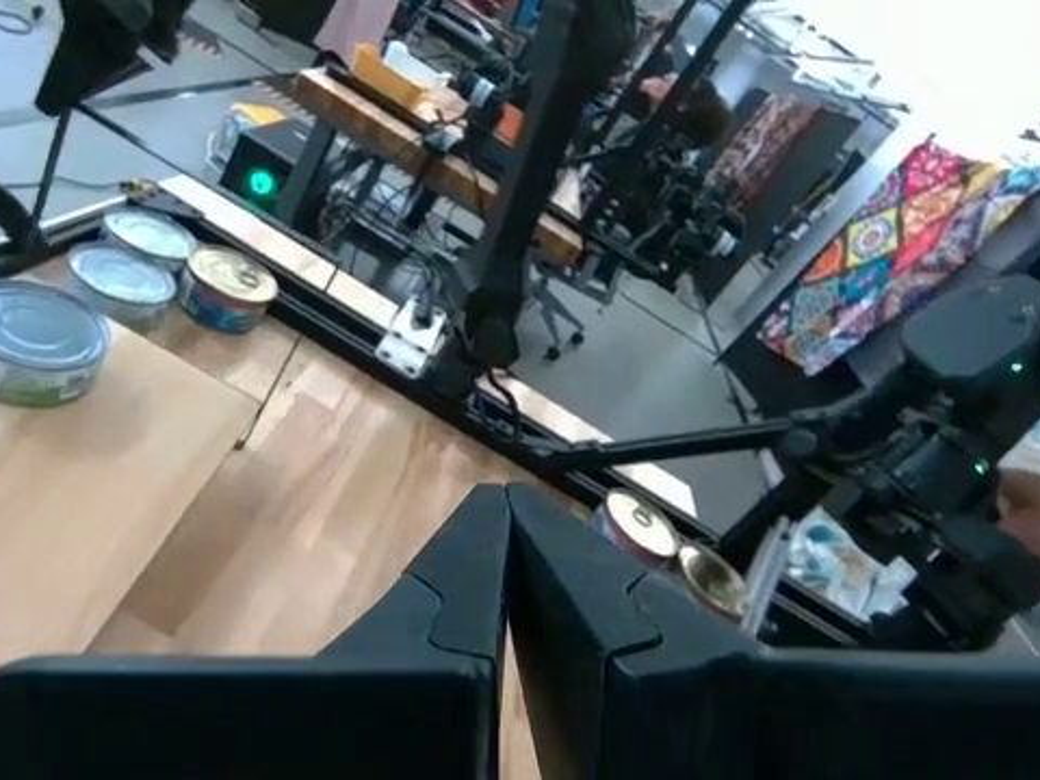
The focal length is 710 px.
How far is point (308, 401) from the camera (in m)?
0.65
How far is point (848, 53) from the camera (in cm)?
427.3
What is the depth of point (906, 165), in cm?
385.7
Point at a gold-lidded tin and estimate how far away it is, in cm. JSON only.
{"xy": [631, 523], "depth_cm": 69.6}
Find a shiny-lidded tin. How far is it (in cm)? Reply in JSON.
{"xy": [31, 345], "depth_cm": 41.5}
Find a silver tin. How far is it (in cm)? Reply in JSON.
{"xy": [126, 284], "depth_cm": 58.6}
